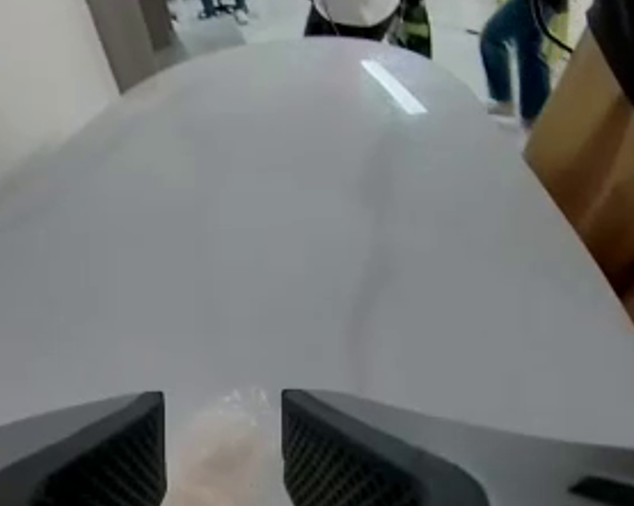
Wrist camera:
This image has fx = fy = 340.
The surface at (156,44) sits 48.3 inches from the camera.
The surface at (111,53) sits 32.8 inches from the camera.
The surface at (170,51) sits 50.1 inches from the camera.
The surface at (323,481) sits 3.5 inches from the camera.
